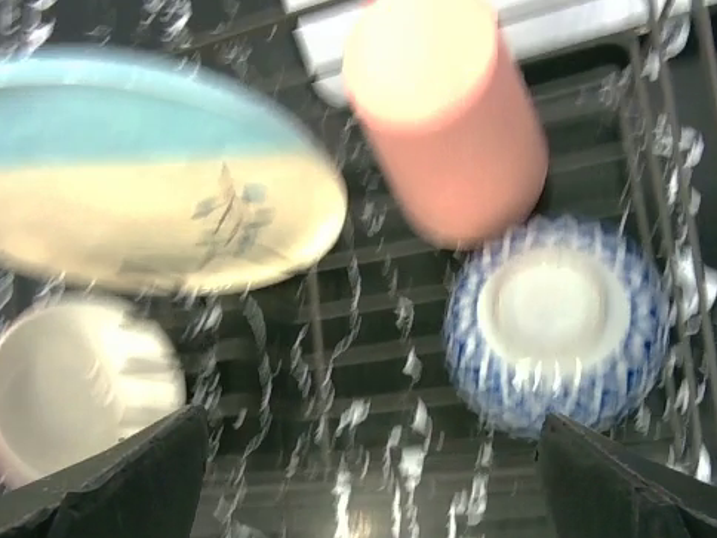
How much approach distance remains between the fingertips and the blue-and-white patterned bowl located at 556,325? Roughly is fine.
Still 10 cm.

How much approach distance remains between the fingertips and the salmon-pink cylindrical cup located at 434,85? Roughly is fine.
Still 13 cm.

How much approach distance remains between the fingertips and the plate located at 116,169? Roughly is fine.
Still 16 cm.

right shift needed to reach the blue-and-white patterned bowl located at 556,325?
yes

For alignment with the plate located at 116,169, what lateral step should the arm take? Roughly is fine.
Roughly 12 cm to the left for the plate located at 116,169.

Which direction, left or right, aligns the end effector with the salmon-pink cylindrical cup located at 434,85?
Should be right.

